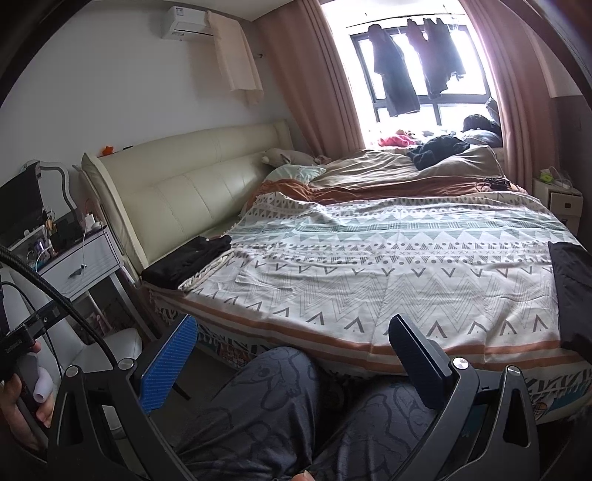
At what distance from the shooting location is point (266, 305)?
1.645 ft

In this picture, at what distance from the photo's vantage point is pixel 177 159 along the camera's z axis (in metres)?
1.120

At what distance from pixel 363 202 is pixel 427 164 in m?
0.604

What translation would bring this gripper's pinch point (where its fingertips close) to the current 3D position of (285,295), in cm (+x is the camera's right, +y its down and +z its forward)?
(-1.7, 7.1, 39.6)

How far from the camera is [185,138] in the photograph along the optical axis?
1.170m

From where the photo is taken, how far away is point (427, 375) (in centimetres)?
7.1

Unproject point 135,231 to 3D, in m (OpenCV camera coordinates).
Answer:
(-0.712, -0.082, 0.871)

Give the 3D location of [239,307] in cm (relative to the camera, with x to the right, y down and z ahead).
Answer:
(-12.2, 13.4, 51.2)

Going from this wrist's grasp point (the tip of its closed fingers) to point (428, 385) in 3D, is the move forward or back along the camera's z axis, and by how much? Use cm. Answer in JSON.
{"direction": "back", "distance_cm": 6.0}

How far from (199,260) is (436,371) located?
2.290ft

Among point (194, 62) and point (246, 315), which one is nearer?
point (246, 315)

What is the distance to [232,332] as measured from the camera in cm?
50.0

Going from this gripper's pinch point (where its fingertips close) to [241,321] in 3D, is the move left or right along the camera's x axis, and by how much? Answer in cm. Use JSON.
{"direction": "left", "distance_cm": 11.1}

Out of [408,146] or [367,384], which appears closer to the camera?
[367,384]

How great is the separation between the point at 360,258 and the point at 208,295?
1.387 ft

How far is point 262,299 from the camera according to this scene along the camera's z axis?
0.526 meters

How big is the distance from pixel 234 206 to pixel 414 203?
1.028 m

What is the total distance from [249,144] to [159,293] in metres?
1.372

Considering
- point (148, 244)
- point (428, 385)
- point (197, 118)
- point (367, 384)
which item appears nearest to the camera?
point (428, 385)

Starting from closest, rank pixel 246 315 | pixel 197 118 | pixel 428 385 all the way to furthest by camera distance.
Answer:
pixel 428 385
pixel 246 315
pixel 197 118

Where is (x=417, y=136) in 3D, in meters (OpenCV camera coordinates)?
(1.263, -1.139, 1.891)

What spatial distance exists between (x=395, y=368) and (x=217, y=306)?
0.430 m

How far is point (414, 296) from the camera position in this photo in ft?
1.344

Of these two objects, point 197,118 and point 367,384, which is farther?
point 197,118

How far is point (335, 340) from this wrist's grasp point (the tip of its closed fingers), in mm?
272

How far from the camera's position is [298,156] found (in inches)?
71.56

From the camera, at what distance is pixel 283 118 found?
2034 millimetres
